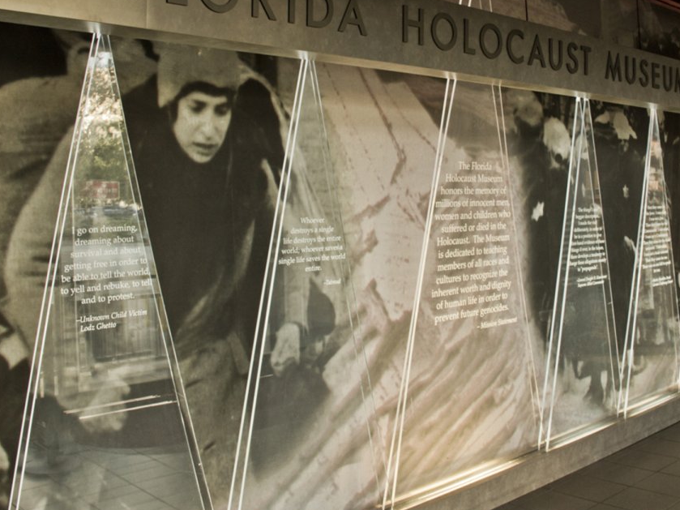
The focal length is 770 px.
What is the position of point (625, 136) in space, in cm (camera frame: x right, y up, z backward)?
(190, 79, -503)

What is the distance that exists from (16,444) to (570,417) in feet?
10.4

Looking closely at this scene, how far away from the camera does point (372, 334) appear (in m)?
3.43

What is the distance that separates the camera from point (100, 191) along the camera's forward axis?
255cm

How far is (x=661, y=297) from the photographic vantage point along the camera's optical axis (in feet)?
17.6

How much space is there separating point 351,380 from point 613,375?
7.69ft

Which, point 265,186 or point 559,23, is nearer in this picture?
point 265,186

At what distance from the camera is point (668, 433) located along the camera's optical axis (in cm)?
502

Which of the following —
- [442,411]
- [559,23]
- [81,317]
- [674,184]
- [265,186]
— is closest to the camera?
[81,317]

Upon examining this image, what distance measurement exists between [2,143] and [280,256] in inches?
42.3

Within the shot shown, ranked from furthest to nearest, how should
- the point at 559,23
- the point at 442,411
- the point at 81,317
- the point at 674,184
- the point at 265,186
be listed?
the point at 674,184 → the point at 559,23 → the point at 442,411 → the point at 265,186 → the point at 81,317

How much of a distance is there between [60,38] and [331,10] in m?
0.95

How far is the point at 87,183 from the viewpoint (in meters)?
2.52

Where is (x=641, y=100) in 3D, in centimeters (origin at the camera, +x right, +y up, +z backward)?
(181, 93, -452)

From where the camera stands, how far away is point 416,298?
3615 mm

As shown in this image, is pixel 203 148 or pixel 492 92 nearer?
pixel 203 148

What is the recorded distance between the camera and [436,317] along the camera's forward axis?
3708 mm

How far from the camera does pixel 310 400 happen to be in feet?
10.3

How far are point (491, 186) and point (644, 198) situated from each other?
1792mm

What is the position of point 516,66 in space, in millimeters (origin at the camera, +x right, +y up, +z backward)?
(846, 900, -3637)

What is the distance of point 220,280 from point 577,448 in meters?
2.55

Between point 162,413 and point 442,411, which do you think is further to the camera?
point 442,411

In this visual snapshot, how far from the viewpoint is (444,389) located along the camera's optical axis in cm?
375
